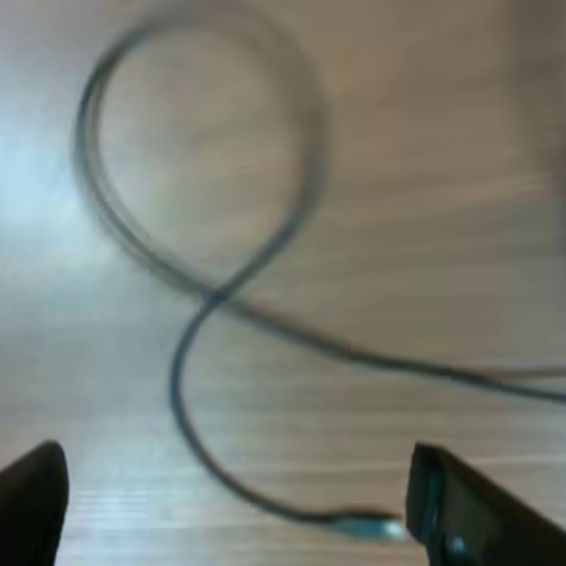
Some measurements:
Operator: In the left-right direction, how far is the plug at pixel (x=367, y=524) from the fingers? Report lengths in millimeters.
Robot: right: 59 millimeters
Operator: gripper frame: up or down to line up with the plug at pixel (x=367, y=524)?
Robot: down
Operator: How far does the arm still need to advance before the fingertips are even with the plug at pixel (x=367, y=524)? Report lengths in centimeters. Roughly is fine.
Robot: about 11 centimeters
